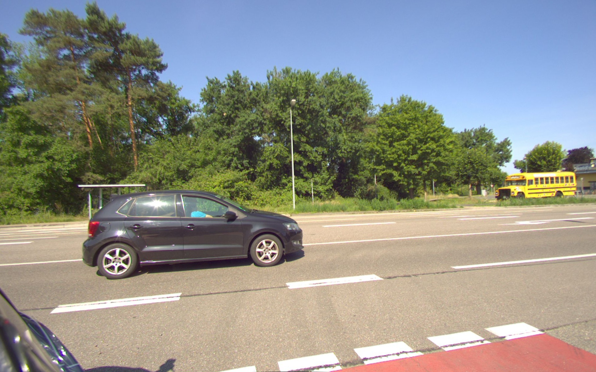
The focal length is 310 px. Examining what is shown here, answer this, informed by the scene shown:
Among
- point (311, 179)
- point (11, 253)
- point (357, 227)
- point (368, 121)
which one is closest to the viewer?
point (11, 253)

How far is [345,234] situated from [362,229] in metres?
1.24

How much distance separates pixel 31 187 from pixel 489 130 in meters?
81.0

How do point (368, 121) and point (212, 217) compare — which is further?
point (368, 121)

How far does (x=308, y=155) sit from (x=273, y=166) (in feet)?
23.8

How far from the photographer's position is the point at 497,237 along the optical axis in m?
8.18

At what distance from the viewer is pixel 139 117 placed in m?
34.4

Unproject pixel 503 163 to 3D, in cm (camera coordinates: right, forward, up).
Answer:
(4893, 7193, 478)

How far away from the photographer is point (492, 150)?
7081cm

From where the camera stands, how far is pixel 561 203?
22.7 meters

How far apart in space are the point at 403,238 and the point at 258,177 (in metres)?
25.2

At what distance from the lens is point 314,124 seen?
101 feet

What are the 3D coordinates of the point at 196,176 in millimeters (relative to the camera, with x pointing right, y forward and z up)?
(-7964, 25426, 683)

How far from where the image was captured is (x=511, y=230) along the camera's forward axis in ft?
30.3

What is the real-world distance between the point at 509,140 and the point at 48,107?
3340 inches

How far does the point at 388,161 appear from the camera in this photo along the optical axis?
25.8m

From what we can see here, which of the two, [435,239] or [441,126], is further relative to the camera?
[441,126]

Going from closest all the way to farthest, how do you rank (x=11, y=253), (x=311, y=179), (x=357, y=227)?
(x=11, y=253)
(x=357, y=227)
(x=311, y=179)

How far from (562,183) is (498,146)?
1850 inches

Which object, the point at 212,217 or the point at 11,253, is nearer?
the point at 212,217

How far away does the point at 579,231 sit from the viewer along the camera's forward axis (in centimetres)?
898

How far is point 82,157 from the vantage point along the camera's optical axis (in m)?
27.6

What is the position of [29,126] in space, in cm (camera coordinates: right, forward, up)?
(-1912, 2248, 415)
